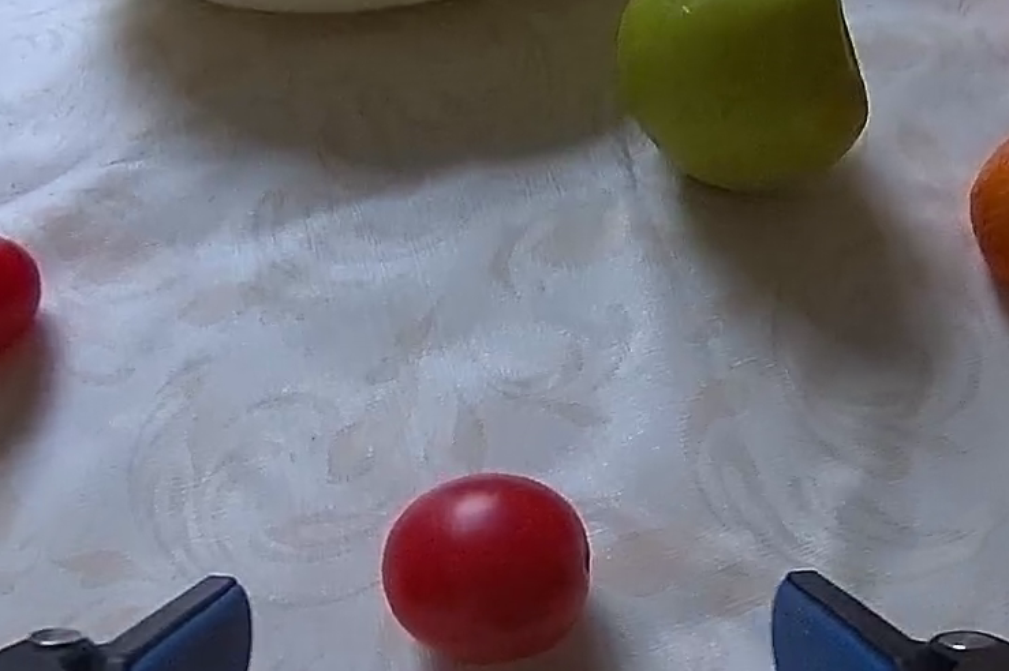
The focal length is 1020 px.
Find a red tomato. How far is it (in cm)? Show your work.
Position in the image: (485, 562)
Edges: (382, 568), (589, 568)
Size in pixels = 589 - 382 = 207 px
Physical size ≈ 3.2 cm
Distance = focal length * physical size / size in pixels = 1020 * 3.2 / 207 = 15.8 cm
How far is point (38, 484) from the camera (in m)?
0.189
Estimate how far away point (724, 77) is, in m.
0.182
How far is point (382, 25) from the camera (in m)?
0.248
